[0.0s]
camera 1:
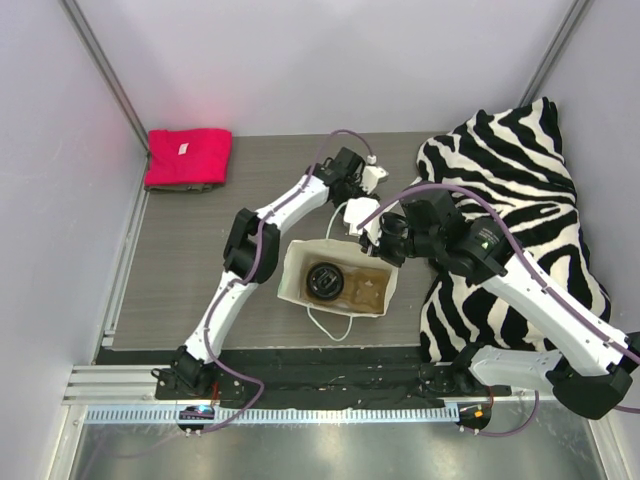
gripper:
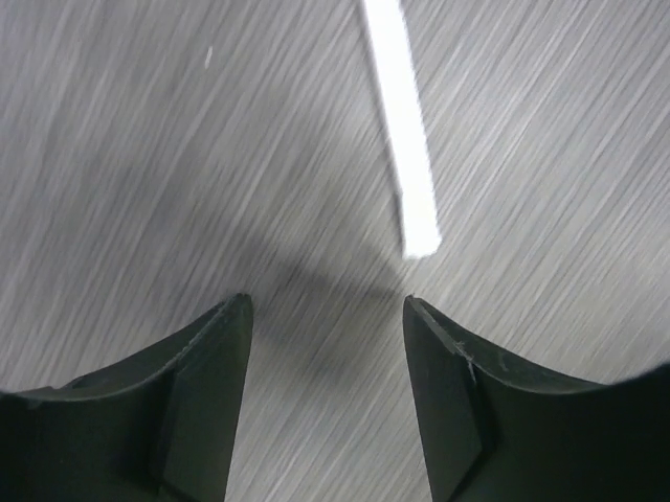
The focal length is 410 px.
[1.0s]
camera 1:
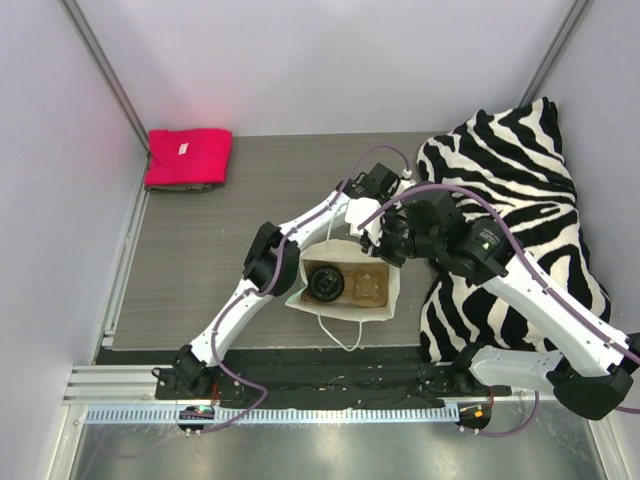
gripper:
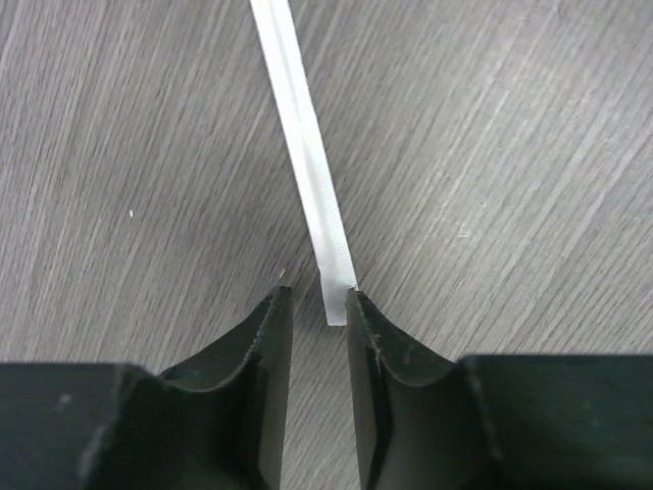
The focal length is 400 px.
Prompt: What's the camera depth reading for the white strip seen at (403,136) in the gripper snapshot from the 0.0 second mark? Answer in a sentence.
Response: The distance from the camera to the white strip seen at (403,136) in the gripper snapshot from the 0.0 second mark comes out to 5.7 inches.

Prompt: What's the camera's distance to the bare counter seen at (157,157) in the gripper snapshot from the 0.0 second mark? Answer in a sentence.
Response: The z-distance from the camera to the bare counter seen at (157,157) in the gripper snapshot from the 0.0 second mark is 5.3 inches.

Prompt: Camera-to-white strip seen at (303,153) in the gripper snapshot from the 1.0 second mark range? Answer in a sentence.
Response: The camera sees the white strip seen at (303,153) in the gripper snapshot from the 1.0 second mark at a depth of 5.6 inches.

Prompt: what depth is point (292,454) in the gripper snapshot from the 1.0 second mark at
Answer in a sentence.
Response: The depth of point (292,454) in the gripper snapshot from the 1.0 second mark is 6.8 inches.

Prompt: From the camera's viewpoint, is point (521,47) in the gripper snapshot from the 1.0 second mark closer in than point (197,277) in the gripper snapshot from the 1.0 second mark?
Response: Yep

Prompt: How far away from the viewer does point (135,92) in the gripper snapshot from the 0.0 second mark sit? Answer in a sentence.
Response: The estimated depth of point (135,92) in the gripper snapshot from the 0.0 second mark from the camera is 5.1 inches.

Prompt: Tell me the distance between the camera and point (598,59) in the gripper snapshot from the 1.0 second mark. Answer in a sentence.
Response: The distance between the lens and point (598,59) in the gripper snapshot from the 1.0 second mark is 4.8 inches.

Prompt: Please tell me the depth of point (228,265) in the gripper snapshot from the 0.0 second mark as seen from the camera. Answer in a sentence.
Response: From where the picture was taken, point (228,265) in the gripper snapshot from the 0.0 second mark is about 5.8 inches away.

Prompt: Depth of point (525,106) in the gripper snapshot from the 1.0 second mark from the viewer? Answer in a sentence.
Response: The camera is separated from point (525,106) in the gripper snapshot from the 1.0 second mark by 5.1 inches.

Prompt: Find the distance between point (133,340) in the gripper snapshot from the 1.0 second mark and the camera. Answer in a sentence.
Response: The camera sees point (133,340) in the gripper snapshot from the 1.0 second mark at a depth of 6.7 inches.

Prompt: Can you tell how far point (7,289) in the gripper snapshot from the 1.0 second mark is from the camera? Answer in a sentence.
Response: Measured from the camera, point (7,289) in the gripper snapshot from the 1.0 second mark is 6.8 inches away.

